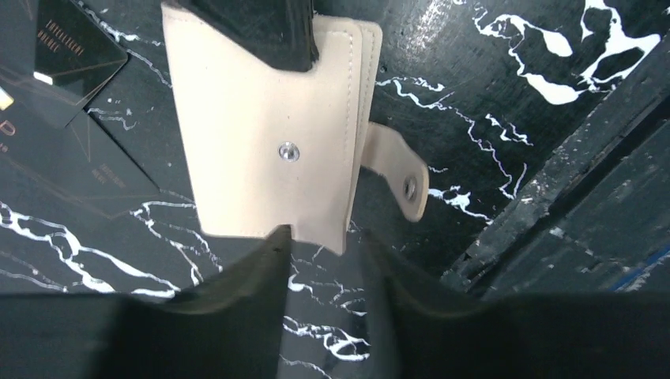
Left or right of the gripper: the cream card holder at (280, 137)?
Left

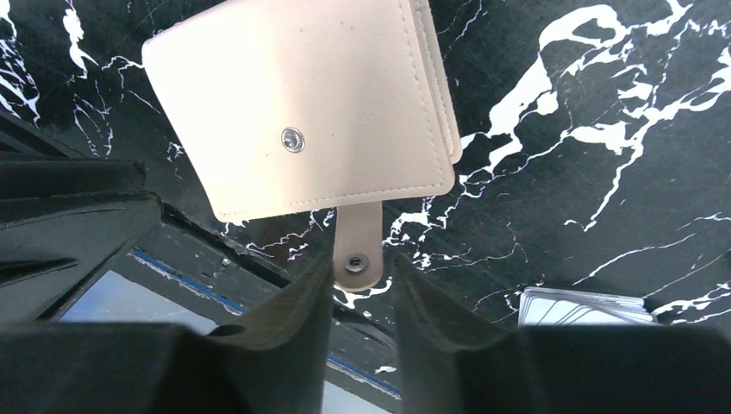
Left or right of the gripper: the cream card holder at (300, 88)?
Left

